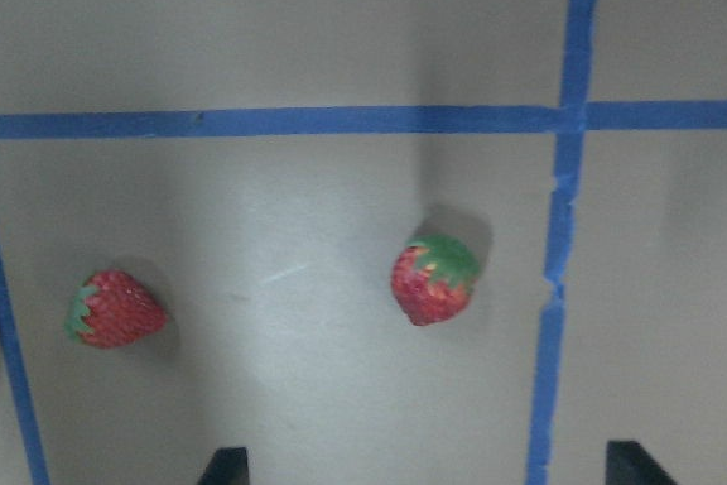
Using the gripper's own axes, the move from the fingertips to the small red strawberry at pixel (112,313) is 11 cm to the left, 3 cm up and 6 cm forward.
